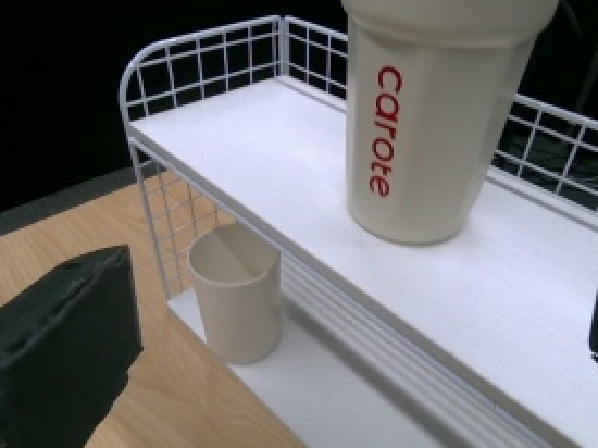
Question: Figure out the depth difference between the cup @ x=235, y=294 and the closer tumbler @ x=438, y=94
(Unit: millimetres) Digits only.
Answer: 156

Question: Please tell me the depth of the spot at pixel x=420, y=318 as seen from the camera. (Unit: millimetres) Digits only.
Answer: 211

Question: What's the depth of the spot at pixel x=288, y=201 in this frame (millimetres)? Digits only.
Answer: 277

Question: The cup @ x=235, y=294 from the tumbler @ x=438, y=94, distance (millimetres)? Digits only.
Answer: 213

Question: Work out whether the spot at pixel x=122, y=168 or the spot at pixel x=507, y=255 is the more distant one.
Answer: spot at pixel x=122, y=168

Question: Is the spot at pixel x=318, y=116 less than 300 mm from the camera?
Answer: No

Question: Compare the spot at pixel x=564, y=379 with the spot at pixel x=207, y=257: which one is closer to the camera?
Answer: spot at pixel x=564, y=379

